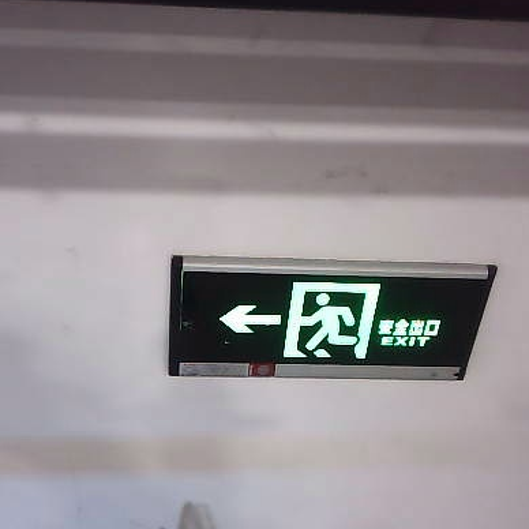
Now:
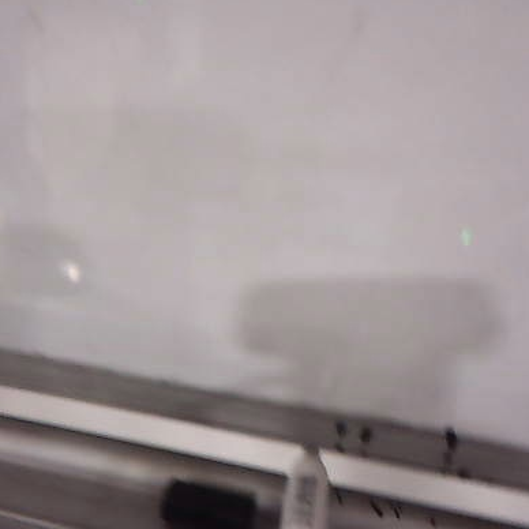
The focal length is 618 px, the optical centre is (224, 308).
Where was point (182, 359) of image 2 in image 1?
out of view
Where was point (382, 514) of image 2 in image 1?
out of view
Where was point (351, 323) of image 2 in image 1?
out of view
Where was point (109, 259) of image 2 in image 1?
out of view
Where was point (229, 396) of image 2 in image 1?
out of view
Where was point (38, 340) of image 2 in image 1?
out of view
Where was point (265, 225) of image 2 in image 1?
out of view
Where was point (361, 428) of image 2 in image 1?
out of view
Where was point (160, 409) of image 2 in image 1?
out of view
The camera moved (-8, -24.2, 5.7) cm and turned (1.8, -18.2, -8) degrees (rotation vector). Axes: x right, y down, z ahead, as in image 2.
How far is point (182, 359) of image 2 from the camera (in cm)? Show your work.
Same point in image 1: out of view, so can't triangulate
Depth by eye ≈ 23.9 cm
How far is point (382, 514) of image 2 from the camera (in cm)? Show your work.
Same point in image 1: out of view, so can't triangulate
Depth by eye ≈ 22.9 cm
